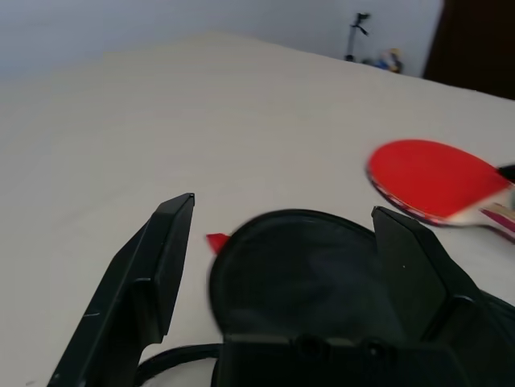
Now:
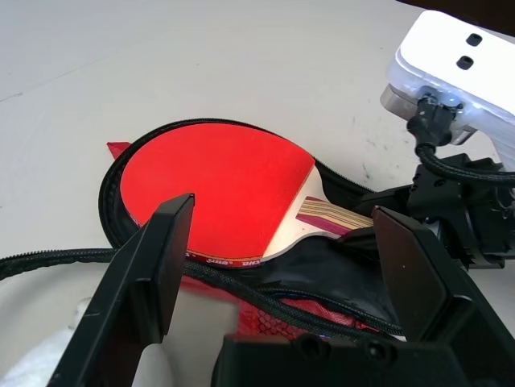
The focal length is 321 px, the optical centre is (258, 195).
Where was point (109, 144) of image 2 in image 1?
[207, 237]
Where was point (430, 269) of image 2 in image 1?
on the gripper
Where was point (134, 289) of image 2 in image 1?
on the gripper
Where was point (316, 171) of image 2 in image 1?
hidden
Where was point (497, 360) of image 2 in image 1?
on the gripper
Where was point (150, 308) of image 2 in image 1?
on the gripper
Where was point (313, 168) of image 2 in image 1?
hidden
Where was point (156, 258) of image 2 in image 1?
on the gripper
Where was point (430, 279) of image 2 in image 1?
on the gripper
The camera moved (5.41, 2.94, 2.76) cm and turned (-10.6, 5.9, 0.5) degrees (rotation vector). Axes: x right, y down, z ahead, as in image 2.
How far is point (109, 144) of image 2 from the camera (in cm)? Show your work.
In image 1: (207, 237)
Lens distortion: small
With the camera's turn undone = (207, 237) rotated by (10.6, -5.9, -0.5) degrees = (173, 178)
Shift in x = 173 - 109 = 64 px
Pixels from centre = 173 - 258 = -85 px
Depth = (focal length * move right - pixels from centre * move ahead) / shift = (321 * 5.41 - (-85) * 2.76) / 64 = (1736.61 - (-234.6)) / 64 = 1971.21 / 64 = 30.8 cm
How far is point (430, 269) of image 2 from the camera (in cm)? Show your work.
In image 1: it moves with the camera, so can't triangulate
Estimated depth ≈ 8.8 cm
